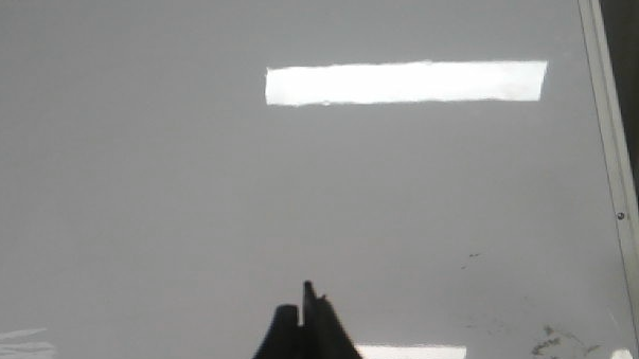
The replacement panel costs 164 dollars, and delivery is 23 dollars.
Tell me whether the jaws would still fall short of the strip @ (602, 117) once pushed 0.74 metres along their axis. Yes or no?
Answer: No
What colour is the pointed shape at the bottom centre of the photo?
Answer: black
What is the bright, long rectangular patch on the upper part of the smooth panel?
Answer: a reflection of a light
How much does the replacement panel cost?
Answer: The replacement panel costs 164 dollars.
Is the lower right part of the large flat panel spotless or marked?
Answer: It is marked with some smudges.
